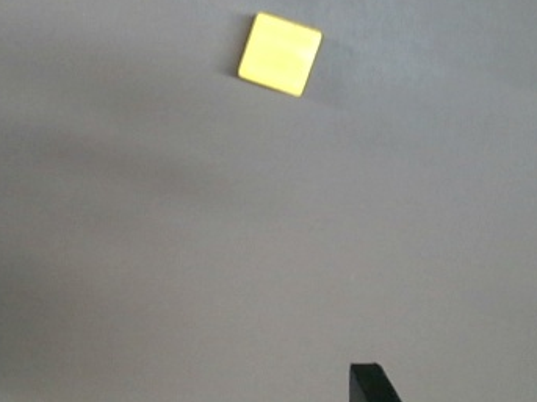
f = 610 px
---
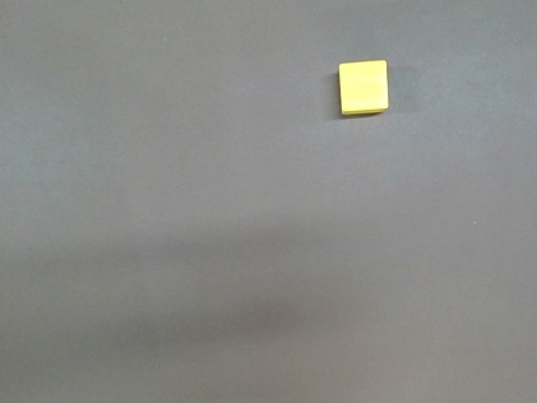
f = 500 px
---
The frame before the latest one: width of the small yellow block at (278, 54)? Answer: Best guess: 5.4cm.
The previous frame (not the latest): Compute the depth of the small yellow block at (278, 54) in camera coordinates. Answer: Roughly 44.3cm from the viewpoint.
